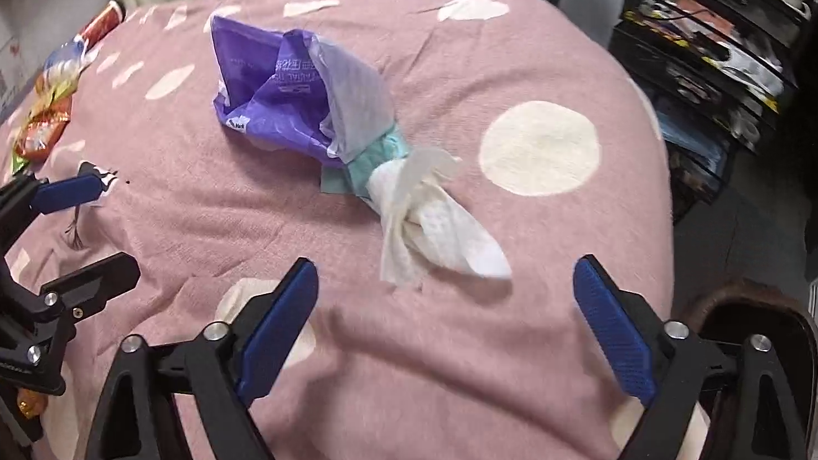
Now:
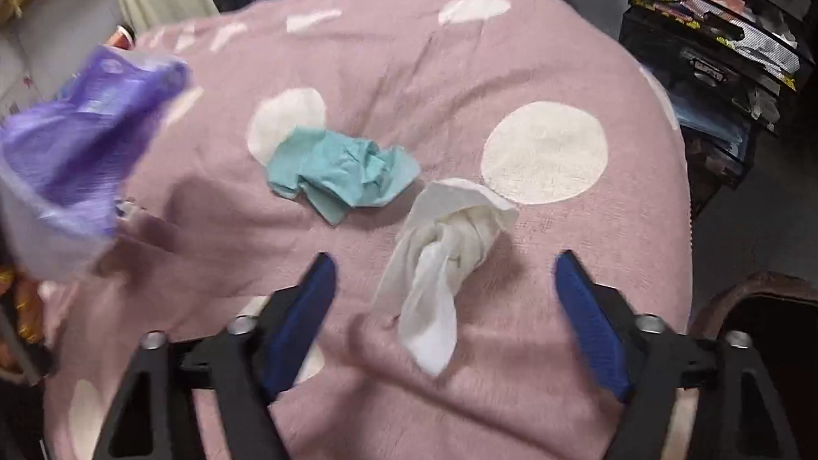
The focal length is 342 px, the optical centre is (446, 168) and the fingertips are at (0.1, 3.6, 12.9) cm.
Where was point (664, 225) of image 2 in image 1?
[652, 224]
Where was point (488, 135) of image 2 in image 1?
[486, 129]
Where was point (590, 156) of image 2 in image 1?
[583, 155]
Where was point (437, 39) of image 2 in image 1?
[437, 35]
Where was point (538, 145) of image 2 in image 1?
[534, 142]
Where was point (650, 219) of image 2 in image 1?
[639, 217]
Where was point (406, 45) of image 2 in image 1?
[406, 38]
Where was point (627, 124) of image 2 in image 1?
[618, 128]
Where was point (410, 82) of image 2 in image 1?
[409, 73]
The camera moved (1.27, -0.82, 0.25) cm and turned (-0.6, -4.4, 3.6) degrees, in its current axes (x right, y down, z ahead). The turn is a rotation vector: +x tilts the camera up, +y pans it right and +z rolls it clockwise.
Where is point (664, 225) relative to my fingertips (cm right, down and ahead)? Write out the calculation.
Same point in image 1: (652, 224)
Lens distortion: too large to triangulate
Depth: about 15.1 cm
Right of the camera: about 11.5 cm
Down from the camera: about 3.0 cm
From the fingertips = (right, down, depth) - fingertips = (11.5, 3.0, 15.1) - (0.1, 3.6, 12.9) = (11.4, -0.6, 2.2) cm
Between the fingers? no
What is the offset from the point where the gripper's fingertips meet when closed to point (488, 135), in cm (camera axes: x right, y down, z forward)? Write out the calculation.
Same point in image 1: (486, 129)
Lens distortion: small
Corrected for the turn = (486, 129) rotated by (0.6, 4.4, -3.6) degrees = (510, 122)
Disparity in x = 510 - 488 = 22 px
Pixels from centre = 510 - 446 = 64 px
Depth = (focal length * move right - pixels from centre * move ahead) / disparity = (342 * 1.27 - 64 * 0.25) / 22 = (434.34 - 16) / 22 = 418.34 / 22 = 19.0 cm
Right of the camera = (x - centre x) * depth / focal length = (488 - 446) * 19.0 / 342 = 2.3 cm
Down from the camera = (y - centre y) * depth / focal length = (135 - 168) * 19.0 / 342 = -1.8 cm
From the fingertips = (right, down, depth) - fingertips = (2.3, -1.8, 19.0) - (0.1, 3.6, 12.9) = (2.2, -5.4, 6.1) cm
Between the fingers? no
